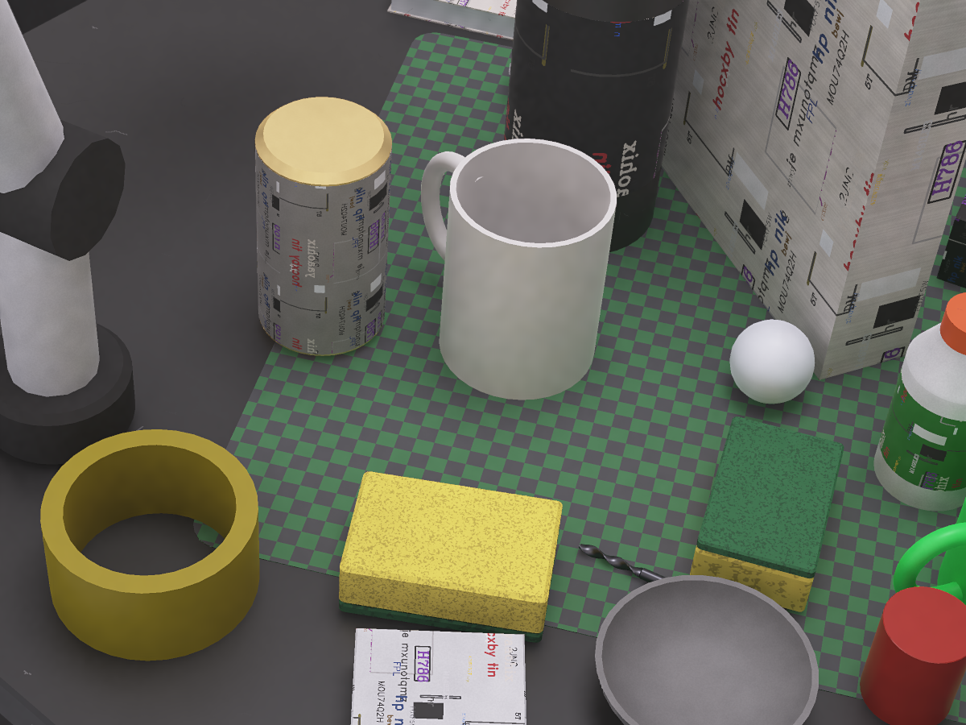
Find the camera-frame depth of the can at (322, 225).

approx. 95.2 centimeters

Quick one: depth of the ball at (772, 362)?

approx. 98.7 centimeters

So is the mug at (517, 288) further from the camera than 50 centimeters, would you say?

yes

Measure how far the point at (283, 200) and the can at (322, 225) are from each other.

approx. 2.2 centimeters

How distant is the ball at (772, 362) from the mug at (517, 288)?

approx. 13.7 centimeters

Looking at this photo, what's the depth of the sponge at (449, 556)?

approx. 89.1 centimeters

